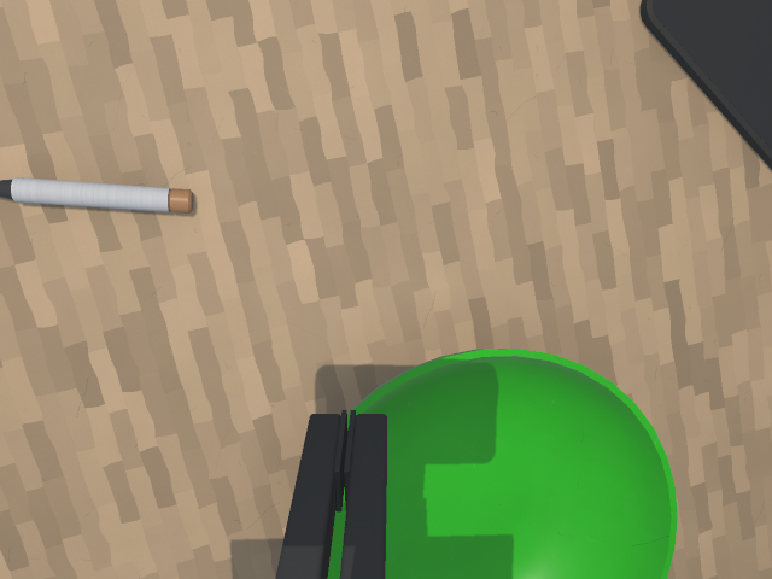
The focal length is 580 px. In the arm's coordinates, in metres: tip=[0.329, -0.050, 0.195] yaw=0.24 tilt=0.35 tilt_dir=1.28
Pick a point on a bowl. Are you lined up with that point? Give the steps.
Bowl: at (519, 473)
Going straight down, the gripper lands at: (317, 318)
Gap right in the image: about 0.097 m
Gap up in the image: about -0.079 m
Image right, in the arm's axes = (cos(yaw), sin(yaw)) = (cos(0.24), sin(0.24)) = (0.971, 0.238)
Image up, in the arm's axes = (-sin(yaw), cos(yaw)) = (-0.238, 0.971)
Move = gap right * image right + gap up * image up = 0.097 * (0.971, 0.238) + (-0.079) * (-0.238, 0.971) = (0.113, -0.054) m
Target = tip + move = (0.329, -0.050) + (0.113, -0.054) = (0.442, -0.104) m
Length of the move = sqrt(0.113^2 + (-0.054)^2) = 0.125 m
Lined up (within 0.02 m)? 0.125 >= 0.02, so no
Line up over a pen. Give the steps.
Pen: at (97, 194)
Going straight down, the gripper lands at: (317, 318)
Gap right in the image: about -0.087 m
Gap up in the image: about 0.054 m
Image right, in the arm's axes = (cos(yaw), sin(yaw)) = (cos(0.24), sin(0.24)) = (0.971, 0.238)
Image up, in the arm's axes = (-sin(yaw), cos(yaw)) = (-0.238, 0.971)
Move = gap right * image right + gap up * image up = -0.087 * (0.971, 0.238) + 0.054 * (-0.238, 0.971) = (-0.097, 0.032) m
Target = tip + move = (0.329, -0.050) + (-0.097, 0.032) = (0.232, -0.018) m
Length of the move = sqrt((-0.097)^2 + 0.032^2) = 0.102 m
Lined up before the move (within 0.02 m)? 0.102 >= 0.02, so no
